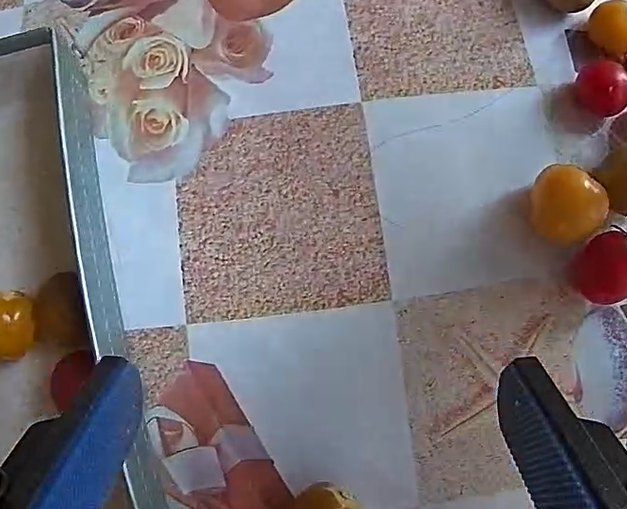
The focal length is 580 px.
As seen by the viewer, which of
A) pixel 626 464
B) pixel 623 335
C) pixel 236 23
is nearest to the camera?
pixel 626 464

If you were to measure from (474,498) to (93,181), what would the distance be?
0.512 feet

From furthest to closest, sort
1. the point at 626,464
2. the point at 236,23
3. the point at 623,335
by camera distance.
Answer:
1. the point at 236,23
2. the point at 623,335
3. the point at 626,464

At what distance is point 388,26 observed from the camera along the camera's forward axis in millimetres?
193

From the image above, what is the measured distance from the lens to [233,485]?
0.555 ft

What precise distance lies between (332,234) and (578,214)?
0.076 meters

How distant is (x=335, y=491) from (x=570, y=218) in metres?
0.104

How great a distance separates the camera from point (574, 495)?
0.250 ft

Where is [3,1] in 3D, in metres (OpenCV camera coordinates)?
(-0.130, -0.103, 0.201)

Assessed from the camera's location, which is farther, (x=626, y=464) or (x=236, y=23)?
(x=236, y=23)

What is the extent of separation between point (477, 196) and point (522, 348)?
5.1cm

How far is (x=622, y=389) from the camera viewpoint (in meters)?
0.171

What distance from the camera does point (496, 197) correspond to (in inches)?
7.17

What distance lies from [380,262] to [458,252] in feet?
0.082

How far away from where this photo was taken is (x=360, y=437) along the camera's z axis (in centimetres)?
17.1

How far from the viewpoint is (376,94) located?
0.189 metres

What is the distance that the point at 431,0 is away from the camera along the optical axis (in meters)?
0.195

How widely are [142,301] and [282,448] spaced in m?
0.063

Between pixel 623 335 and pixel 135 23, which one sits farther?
pixel 135 23

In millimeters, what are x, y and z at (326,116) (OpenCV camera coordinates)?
(4, -46, 188)

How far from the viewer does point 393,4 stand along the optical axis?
19.4 cm

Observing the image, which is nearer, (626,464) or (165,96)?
(626,464)

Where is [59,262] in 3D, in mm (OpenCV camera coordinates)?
(-83, 3, 178)
